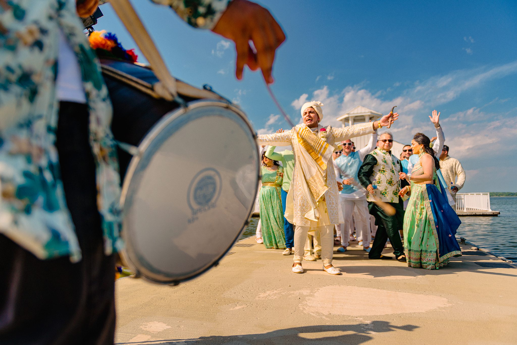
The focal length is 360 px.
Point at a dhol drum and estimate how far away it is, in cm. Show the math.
Pixel: (179, 174)
Endpoints: (151, 70), (197, 275)
Size in the image = √((197 - 151)² + (275 - 70)²) = 210 px
Real size ≈ 52.7 cm
Distance = focal length · real size / size in the image = 360 · 52.7 / 210 = 90.3 cm
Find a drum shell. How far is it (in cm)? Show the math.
Pixel: (140, 134)
Endpoints: (126, 62), (206, 270)
Size in the image = √((206 - 126)² + (270 - 62)²) = 223 px
Real size ≈ 53.8 cm
Distance = focal length · real size / size in the image = 360 · 53.8 / 223 = 86.9 cm
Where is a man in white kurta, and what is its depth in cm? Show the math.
Pixel: (315, 179)
Endpoints: (301, 272), (320, 103)
Size in the image = √((320 - 301)² + (272 - 103)²) = 170 px
Real size ≈ 158.5 cm
Distance = focal length · real size / size in the image = 360 · 158.5 / 170 = 335.6 cm
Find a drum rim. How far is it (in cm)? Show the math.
Pixel: (136, 162)
Endpoints: (152, 282), (203, 98)
Size in the image = √((203 - 152)² + (282 - 98)²) = 191 px
Real size ≈ 43.8 cm
Distance = focal length · real size / size in the image = 360 · 43.8 / 191 = 82.6 cm
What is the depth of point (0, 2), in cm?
70.1
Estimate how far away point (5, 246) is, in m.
0.700
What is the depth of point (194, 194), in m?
0.913
